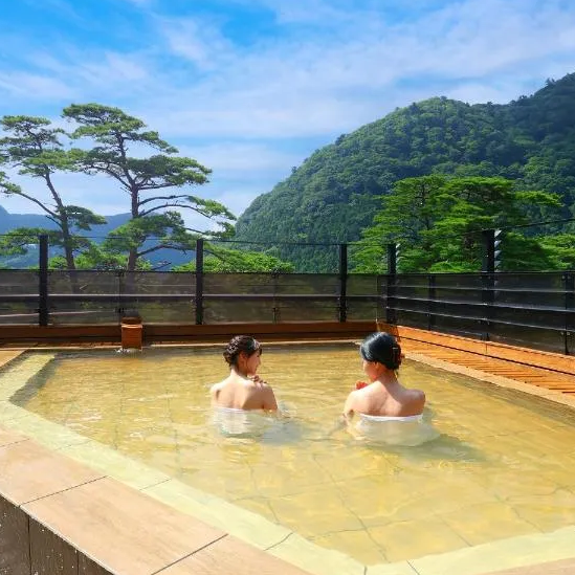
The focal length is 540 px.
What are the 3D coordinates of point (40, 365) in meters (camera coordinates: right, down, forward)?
(-3.33, 1.04, 7.33)

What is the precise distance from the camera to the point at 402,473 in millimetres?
3599

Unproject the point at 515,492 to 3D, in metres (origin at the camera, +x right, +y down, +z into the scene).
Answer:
(1.38, 1.24, 3.31)

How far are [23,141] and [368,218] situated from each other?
32362 mm

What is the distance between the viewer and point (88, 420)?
4.83 metres

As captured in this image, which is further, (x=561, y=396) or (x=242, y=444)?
(x=561, y=396)

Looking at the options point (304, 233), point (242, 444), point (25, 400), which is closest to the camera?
point (242, 444)

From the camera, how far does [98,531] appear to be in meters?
2.02

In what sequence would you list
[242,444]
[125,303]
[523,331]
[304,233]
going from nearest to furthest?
1. [242,444]
2. [523,331]
3. [125,303]
4. [304,233]

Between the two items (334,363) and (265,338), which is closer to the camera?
(334,363)

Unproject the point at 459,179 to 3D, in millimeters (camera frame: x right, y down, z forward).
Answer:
(9745, -6120, 30931)

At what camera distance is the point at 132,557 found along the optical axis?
184 centimetres

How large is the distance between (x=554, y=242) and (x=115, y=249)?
2365 cm

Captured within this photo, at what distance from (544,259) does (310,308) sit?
20.3 m

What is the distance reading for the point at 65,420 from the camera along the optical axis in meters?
4.80

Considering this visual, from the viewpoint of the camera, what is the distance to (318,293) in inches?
436

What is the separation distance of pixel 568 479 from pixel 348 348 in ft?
21.0

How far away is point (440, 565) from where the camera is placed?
84.7 inches

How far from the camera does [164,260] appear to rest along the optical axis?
95.5ft

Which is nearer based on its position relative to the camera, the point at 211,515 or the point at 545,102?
the point at 211,515

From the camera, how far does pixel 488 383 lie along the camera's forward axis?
257 inches

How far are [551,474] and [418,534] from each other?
1453mm

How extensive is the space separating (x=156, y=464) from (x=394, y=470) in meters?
1.61
